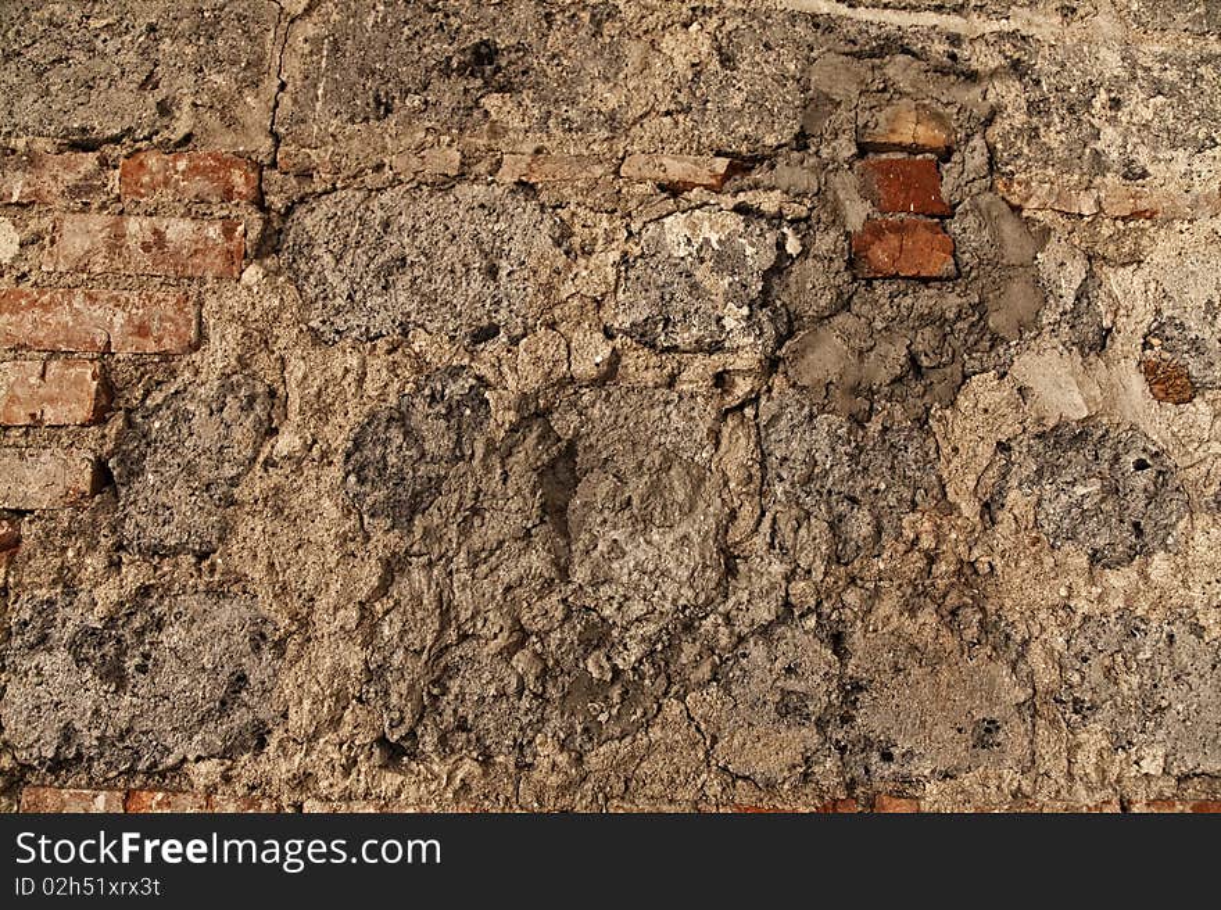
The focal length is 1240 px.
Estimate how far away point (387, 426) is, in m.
1.445
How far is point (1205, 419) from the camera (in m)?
1.484
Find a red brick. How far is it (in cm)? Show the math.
Position in the image: (146, 246)
Endpoints: (50, 244), (244, 249)
Apparent size = √((244 − 50)² + (249 − 244)²) = 194 px
True size ≈ 23.0 cm
Distance from the camera = focal length × true size ÷ apparent size = 1240 × 23.0 ÷ 194 = 147.0 cm
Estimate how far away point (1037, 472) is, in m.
1.467
